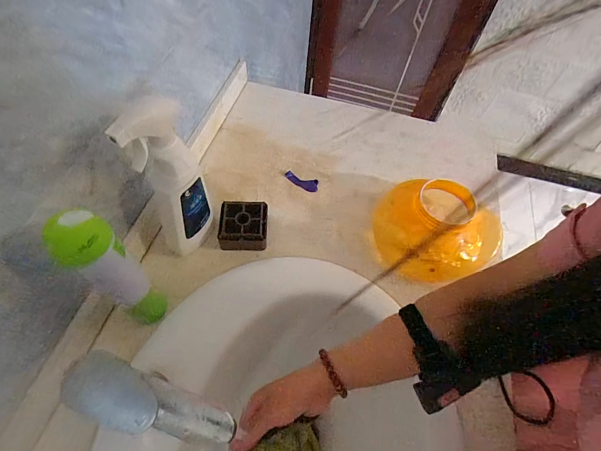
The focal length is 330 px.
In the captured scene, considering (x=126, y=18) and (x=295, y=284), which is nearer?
(x=126, y=18)

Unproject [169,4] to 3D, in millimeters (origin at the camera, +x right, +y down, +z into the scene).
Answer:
(-186, -315, 463)

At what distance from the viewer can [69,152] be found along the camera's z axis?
0.36 m

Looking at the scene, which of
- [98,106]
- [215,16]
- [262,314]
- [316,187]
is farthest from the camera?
[215,16]

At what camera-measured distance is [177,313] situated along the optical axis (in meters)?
0.50

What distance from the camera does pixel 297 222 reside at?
60.6cm

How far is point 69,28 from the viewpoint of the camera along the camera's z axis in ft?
1.05

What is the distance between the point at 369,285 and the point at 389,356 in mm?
168

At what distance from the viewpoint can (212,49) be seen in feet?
2.07

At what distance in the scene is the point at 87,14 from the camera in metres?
0.34

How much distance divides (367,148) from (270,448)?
1.860ft

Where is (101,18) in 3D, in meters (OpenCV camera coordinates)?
(-0.217, -0.226, 0.354)

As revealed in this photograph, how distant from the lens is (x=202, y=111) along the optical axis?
2.129ft

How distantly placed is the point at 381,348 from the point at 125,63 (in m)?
0.46

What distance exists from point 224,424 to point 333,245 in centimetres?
32.5

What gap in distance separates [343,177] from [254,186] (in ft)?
0.59

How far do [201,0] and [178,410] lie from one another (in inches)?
24.40

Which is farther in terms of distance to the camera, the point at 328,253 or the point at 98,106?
the point at 328,253

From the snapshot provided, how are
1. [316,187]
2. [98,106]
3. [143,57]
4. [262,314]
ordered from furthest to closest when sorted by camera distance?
[316,187], [262,314], [143,57], [98,106]

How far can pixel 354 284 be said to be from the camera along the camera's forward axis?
21.32 inches

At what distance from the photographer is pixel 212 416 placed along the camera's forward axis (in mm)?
333

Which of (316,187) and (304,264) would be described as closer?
(304,264)

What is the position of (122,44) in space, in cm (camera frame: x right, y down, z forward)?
(-21.5, -21.9, 39.3)
